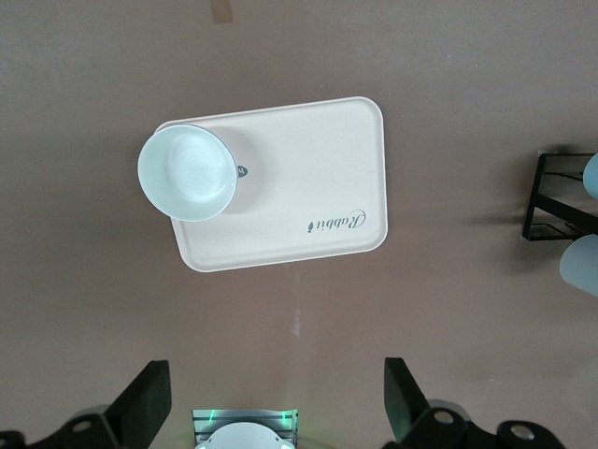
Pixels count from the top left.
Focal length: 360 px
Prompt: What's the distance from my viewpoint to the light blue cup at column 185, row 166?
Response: 47.6 cm

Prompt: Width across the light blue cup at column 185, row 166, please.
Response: 11.8 cm

